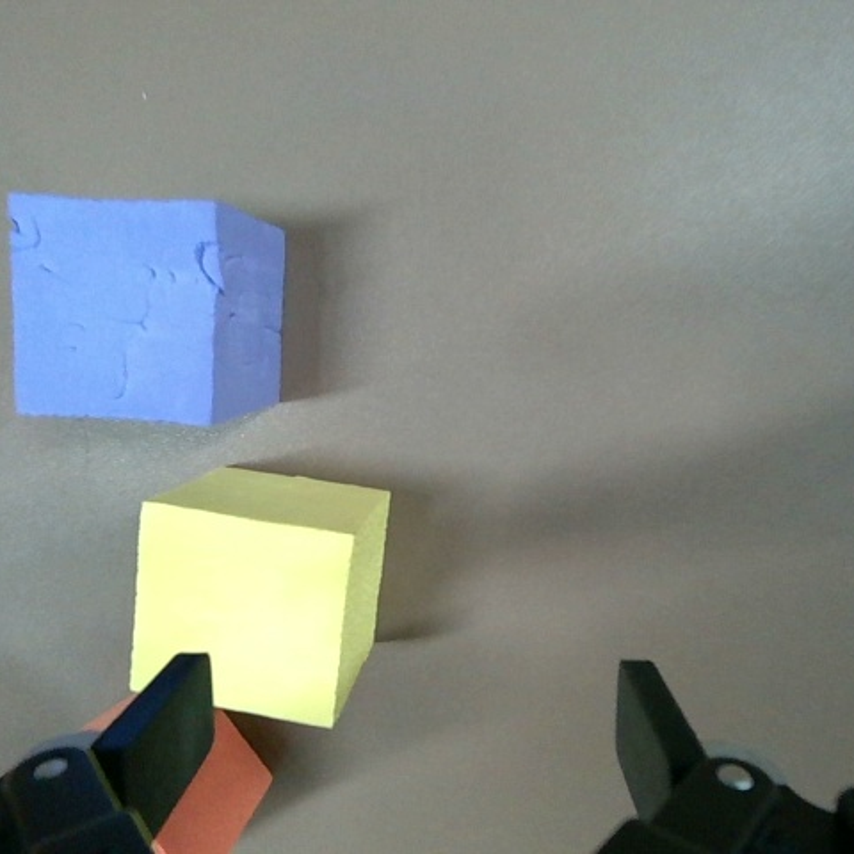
What's the spacing between the jaw tips and the yellow cube seen at 258,595? Tell me briefly.
Answer:
From the fingertips, the distance to the yellow cube seen at 258,595 comes to 62 millimetres.
